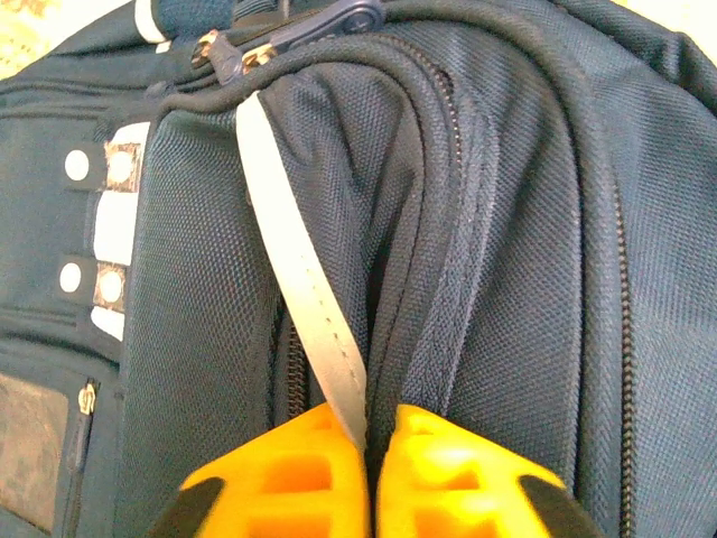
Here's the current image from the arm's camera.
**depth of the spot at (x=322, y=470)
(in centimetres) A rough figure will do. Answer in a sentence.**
From the viewpoint of this photo, the spot at (x=322, y=470) is 7 centimetres away.

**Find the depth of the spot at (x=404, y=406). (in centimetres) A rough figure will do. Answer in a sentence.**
The distance between the lens and the spot at (x=404, y=406) is 8 centimetres.

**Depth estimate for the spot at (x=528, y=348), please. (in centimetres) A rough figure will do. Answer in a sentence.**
Seen from the camera, the spot at (x=528, y=348) lies at a depth of 8 centimetres.

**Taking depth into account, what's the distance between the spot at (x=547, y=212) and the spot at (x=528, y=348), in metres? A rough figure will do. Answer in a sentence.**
The distance of the spot at (x=547, y=212) from the spot at (x=528, y=348) is about 0.03 metres.

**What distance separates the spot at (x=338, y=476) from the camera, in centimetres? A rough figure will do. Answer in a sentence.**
The depth of the spot at (x=338, y=476) is 7 centimetres.

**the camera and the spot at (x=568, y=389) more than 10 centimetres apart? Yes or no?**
No.

